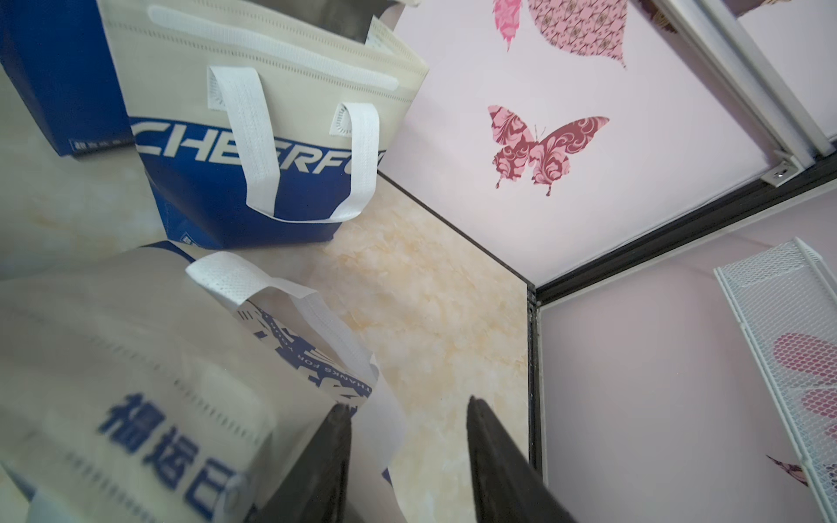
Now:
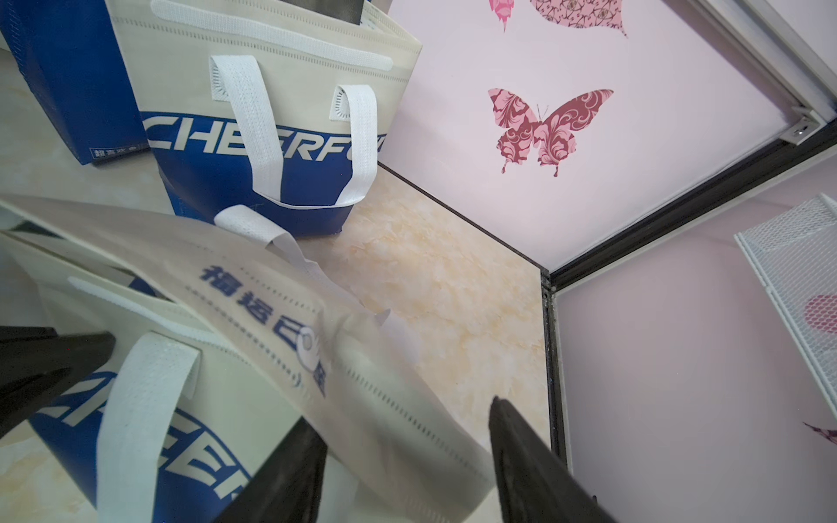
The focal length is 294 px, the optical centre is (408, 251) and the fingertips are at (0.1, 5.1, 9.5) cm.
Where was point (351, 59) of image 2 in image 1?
[356, 77]
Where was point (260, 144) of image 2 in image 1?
[257, 159]
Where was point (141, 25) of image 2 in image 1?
[136, 30]
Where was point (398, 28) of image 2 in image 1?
[406, 48]
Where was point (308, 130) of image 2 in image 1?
[307, 143]
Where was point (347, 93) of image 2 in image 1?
[349, 111]
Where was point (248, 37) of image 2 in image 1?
[250, 49]
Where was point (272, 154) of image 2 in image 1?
[268, 170]
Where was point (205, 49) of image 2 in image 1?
[204, 58]
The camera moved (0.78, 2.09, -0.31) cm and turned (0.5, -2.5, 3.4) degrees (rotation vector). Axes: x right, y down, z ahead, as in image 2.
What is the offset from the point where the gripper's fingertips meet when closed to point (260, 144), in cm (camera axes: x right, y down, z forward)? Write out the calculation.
Same point in image 1: (257, 159)
Lens distortion: small
Corrected for the turn = (257, 159) rotated by (-0.5, 2.5, -3.4) degrees = (268, 172)
Disparity in y = 172 - 144 = 28 px
Pixels from centre = 172 - 251 = -79 px
Depth = (focal length · move down - pixels from centre · move ahead) / disparity = (294 · 2.09 - (-79) · (-0.31)) / 28 = (614.46 - 24.49) / 28 = 589.97 / 28 = 21.1 cm
Right of the camera ≈ -10.6 cm
Down from the camera ≈ -7.2 cm
Offset = (right, down, depth) - fingertips = (-10.6, -7.2, 21.1) - (0.1, 5.1, 9.5) = (-10.7, -12.3, 11.6) cm
Between the fingers? no
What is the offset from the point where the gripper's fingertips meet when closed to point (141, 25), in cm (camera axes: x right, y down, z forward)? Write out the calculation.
Same point in image 1: (136, 30)
Lens distortion: small
Corrected for the turn = (136, 30) rotated by (-0.5, 2.5, -3.4) degrees = (149, 58)
Disparity in y = 58 - 25 = 33 px
Pixels from centre = 58 - 251 = -193 px
Depth = (focal length · move down - pixels from centre · move ahead) / disparity = (294 · 2.09 - (-193) · (-0.31)) / 33 = (614.46 - 59.83) / 33 = 554.63 / 33 = 16.8 cm
Right of the camera ≈ -15.3 cm
Down from the camera ≈ -12.1 cm
Offset = (right, down, depth) - fingertips = (-15.3, -12.1, 16.8) - (0.1, 5.1, 9.5) = (-15.4, -17.2, 7.3) cm
Between the fingers? no
